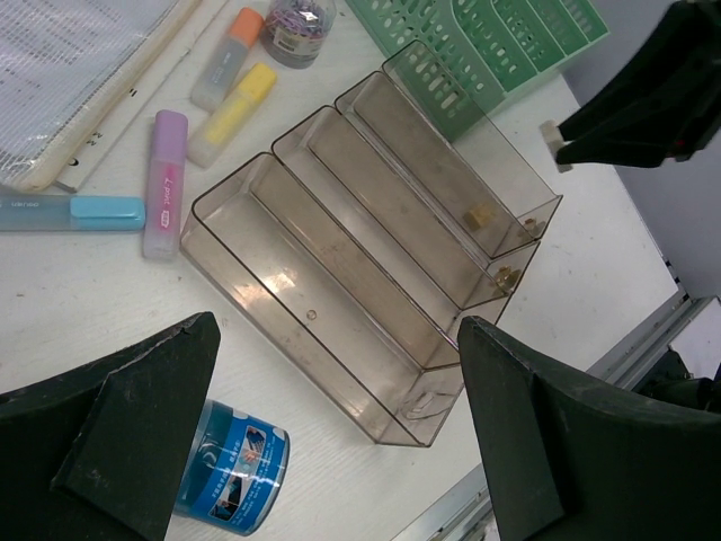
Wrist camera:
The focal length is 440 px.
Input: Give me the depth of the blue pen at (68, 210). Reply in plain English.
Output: Somewhere near 28.6 cm.
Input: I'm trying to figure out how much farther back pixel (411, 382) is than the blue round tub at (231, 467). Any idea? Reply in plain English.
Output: The gap is 14.9 cm.
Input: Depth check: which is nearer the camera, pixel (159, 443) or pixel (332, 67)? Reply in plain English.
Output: Looks like pixel (159, 443).
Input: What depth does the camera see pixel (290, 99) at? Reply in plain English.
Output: It's 42.0 cm away.
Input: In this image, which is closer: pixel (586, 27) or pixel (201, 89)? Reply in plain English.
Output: Pixel (201, 89) is nearer.
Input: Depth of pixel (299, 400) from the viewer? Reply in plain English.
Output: About 33.5 cm.
